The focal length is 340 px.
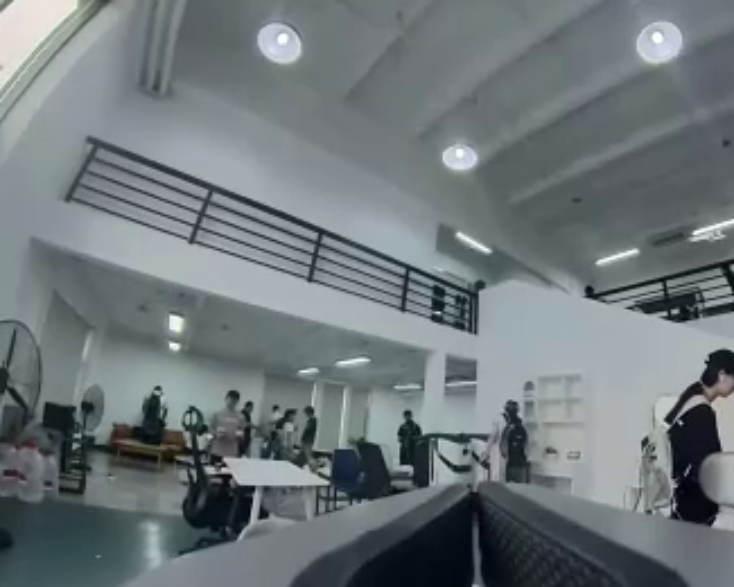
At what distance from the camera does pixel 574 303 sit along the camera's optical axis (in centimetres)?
392.5

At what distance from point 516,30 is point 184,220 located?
4728 millimetres

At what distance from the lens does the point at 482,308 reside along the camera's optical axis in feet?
17.69

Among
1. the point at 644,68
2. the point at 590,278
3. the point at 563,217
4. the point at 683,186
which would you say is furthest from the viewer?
the point at 590,278

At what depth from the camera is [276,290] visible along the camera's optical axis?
4.04 m

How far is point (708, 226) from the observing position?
487.6cm

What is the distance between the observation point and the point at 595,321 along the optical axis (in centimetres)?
362.1

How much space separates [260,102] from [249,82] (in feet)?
1.18

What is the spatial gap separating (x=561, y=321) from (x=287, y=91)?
16.859 ft

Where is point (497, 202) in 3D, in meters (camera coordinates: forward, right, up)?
(6.468, 2.596, 1.914)

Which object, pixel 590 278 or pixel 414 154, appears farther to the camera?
pixel 590 278

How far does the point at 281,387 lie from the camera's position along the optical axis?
21.380ft

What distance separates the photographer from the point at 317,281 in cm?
452.6

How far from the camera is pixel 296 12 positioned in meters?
3.94

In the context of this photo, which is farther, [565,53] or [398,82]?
[398,82]

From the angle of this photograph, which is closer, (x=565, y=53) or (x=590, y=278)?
(x=565, y=53)

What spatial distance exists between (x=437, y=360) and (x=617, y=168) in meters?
4.70

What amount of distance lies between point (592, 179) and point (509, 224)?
1910mm

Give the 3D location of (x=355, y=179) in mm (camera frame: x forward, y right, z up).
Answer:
(5113, -208, 1712)

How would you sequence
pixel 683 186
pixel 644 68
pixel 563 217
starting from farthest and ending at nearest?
pixel 563 217 > pixel 683 186 > pixel 644 68

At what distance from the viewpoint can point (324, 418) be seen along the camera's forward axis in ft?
21.21

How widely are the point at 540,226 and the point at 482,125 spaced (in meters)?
2.88

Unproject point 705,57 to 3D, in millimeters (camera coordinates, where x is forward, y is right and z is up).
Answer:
(2611, 4283, 3412)
